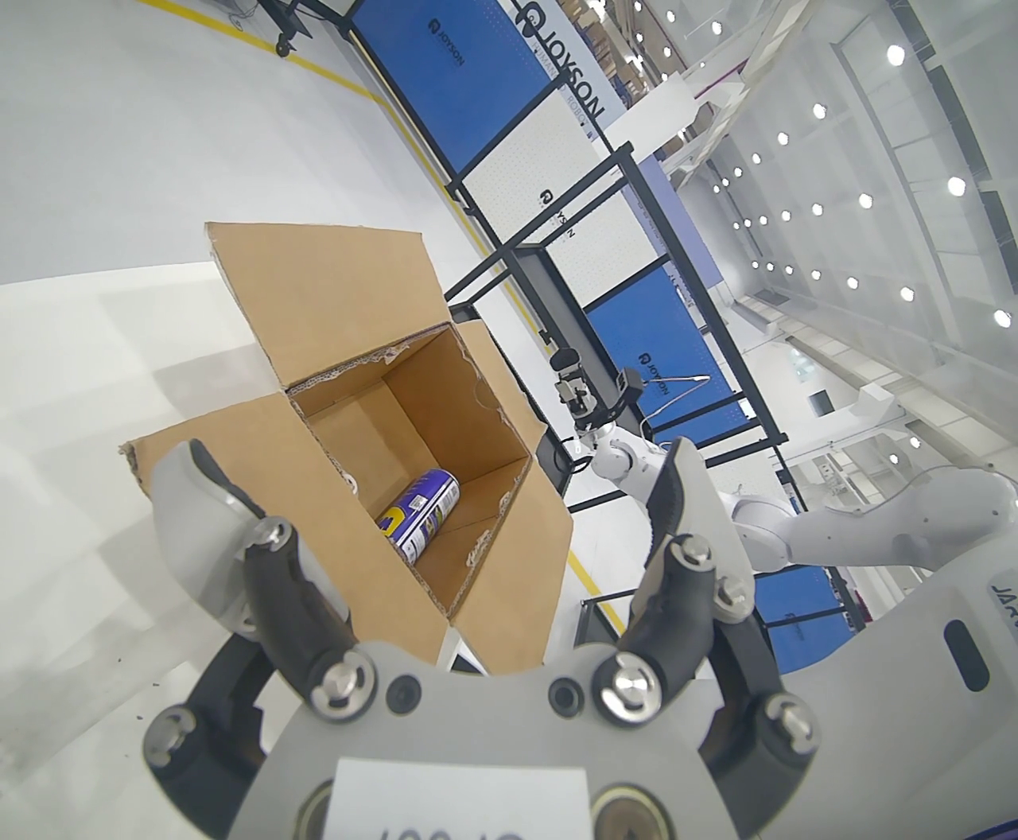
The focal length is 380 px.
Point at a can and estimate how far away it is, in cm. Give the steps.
Position in the image: (418, 514)
Opposite edges: (403, 493), (439, 527)
Size in the image = √((439 - 403)² + (527 - 493)²) = 50 px
True size ≈ 6.3 cm
Depth = focal length · true size / size in the image = 380 · 6.3 / 50 = 47.9 cm
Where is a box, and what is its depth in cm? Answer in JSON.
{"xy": [343, 316], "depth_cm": 34.3}
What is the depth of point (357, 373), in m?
0.42
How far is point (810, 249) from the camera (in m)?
4.83
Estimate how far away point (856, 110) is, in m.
3.26
